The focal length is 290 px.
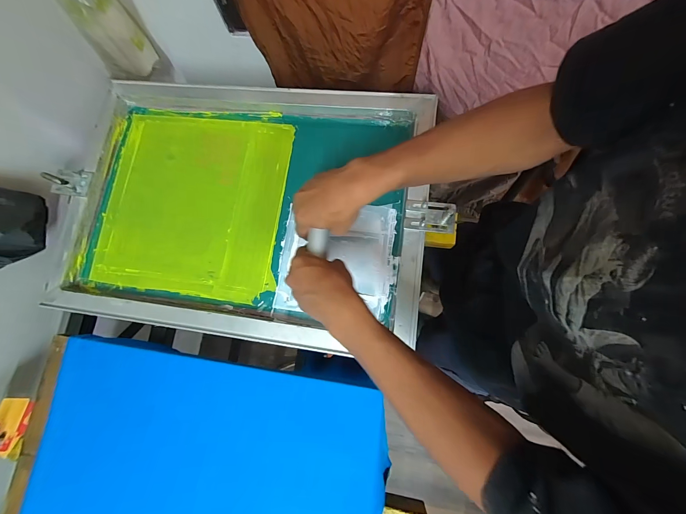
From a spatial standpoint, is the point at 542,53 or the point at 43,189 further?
the point at 43,189

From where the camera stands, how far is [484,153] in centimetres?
28.9

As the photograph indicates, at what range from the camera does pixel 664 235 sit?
19.0 cm

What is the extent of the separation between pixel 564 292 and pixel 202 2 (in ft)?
2.907

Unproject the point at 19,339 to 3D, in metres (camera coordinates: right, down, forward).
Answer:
(-0.962, 0.244, 0.860)

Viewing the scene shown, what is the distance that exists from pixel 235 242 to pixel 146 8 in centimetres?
62.7

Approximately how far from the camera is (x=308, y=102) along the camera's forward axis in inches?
21.30

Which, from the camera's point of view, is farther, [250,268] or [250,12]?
[250,12]

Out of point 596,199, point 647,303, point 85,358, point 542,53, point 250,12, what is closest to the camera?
point 647,303

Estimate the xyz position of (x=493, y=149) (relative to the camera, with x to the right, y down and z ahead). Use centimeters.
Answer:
(14.9, -10.6, 28.6)

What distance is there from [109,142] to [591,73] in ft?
2.497

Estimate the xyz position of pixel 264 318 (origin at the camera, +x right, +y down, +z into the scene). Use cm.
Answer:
(-13.4, 10.5, 49.8)

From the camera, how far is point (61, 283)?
1.745 ft

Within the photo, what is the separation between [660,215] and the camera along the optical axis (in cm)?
19.6

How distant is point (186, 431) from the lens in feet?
1.759

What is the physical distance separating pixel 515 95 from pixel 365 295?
331 millimetres

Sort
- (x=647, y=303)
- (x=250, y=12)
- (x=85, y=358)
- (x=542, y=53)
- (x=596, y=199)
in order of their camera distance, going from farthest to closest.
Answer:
(x=250, y=12), (x=85, y=358), (x=542, y=53), (x=596, y=199), (x=647, y=303)

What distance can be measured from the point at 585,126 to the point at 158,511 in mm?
765

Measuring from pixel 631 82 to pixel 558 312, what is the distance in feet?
0.631

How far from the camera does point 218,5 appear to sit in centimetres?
65.4

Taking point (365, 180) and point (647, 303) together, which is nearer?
point (647, 303)

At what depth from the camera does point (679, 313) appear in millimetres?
173

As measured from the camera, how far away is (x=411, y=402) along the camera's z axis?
25.7 centimetres
